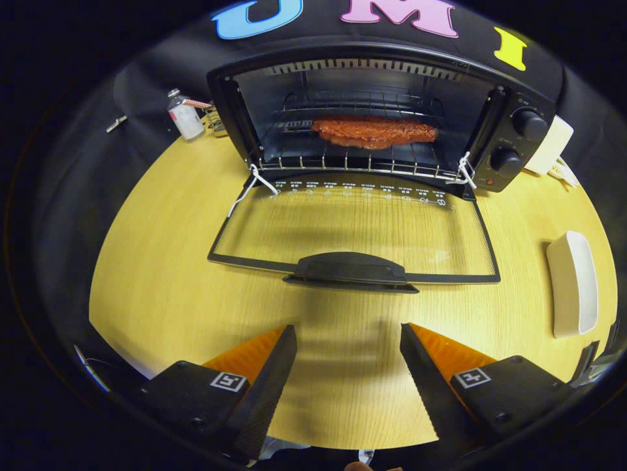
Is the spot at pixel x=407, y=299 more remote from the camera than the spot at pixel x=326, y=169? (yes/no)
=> No.
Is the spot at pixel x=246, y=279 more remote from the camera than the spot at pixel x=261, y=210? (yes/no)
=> No.
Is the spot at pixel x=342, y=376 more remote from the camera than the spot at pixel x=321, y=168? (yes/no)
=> No.
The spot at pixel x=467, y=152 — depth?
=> 16.4 centimetres.
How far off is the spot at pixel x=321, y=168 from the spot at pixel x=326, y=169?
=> 0.7 centimetres.
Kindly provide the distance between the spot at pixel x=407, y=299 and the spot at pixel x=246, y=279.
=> 15.8 centimetres.
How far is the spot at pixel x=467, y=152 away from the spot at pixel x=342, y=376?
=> 27.8 centimetres.
